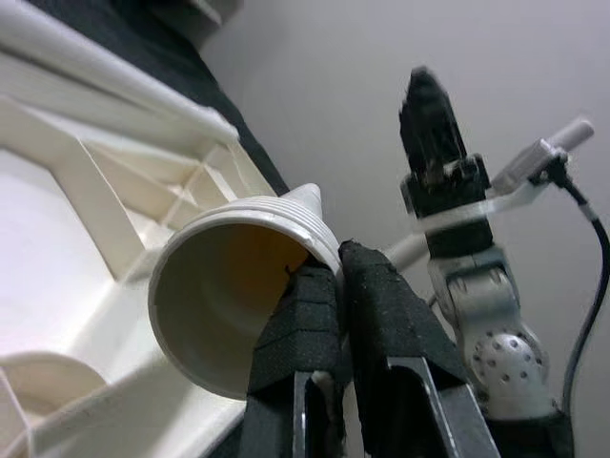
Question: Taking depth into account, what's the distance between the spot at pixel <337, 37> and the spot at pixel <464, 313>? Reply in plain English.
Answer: Looks like 73.4 cm.

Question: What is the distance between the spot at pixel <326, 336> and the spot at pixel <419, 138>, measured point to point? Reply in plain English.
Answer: Looks like 20.8 cm.

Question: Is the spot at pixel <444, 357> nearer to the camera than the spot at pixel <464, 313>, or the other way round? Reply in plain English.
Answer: The spot at pixel <444, 357> is the nearer one.

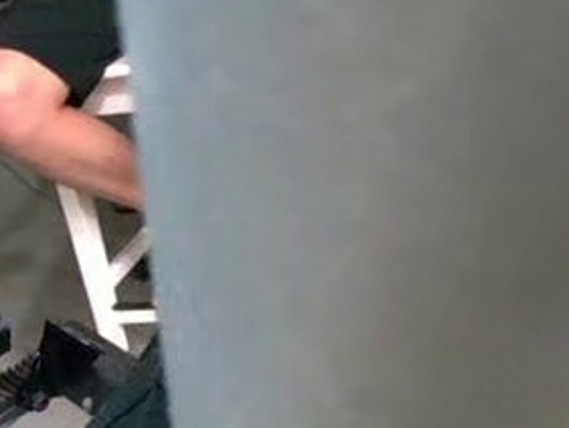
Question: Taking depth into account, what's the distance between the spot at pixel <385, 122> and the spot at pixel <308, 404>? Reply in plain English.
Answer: Looks like 1.8 cm.

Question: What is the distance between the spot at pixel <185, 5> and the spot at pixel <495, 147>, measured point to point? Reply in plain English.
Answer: Looks like 1.7 cm.

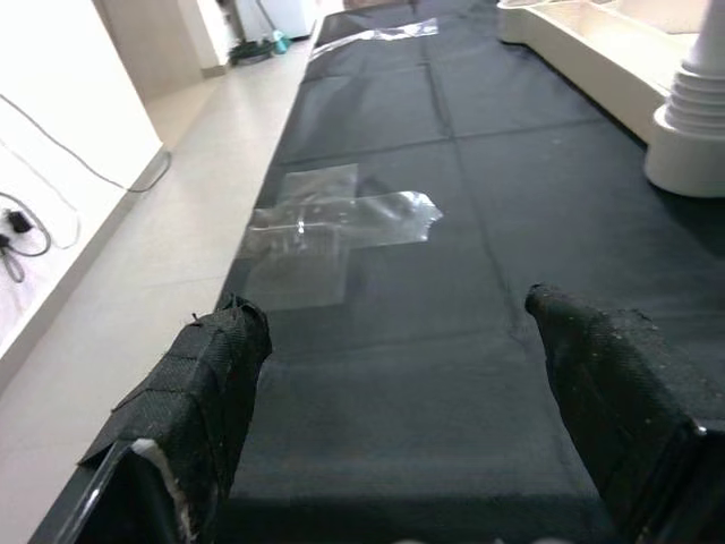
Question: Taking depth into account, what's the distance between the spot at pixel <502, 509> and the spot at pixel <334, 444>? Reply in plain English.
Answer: Looks like 6.4 cm.

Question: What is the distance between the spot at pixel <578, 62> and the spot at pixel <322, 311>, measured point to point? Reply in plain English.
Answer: Looks like 32.7 cm.

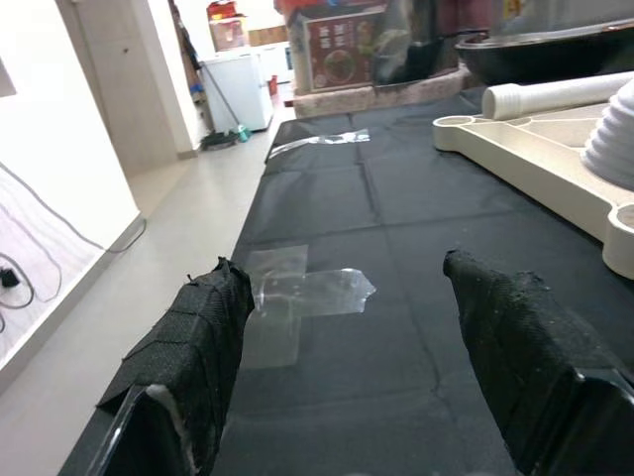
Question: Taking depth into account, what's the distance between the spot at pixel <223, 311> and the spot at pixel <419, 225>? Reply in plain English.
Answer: Looks like 33.4 cm.

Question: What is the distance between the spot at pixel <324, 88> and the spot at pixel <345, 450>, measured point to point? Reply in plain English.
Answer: Looks like 118.8 cm.

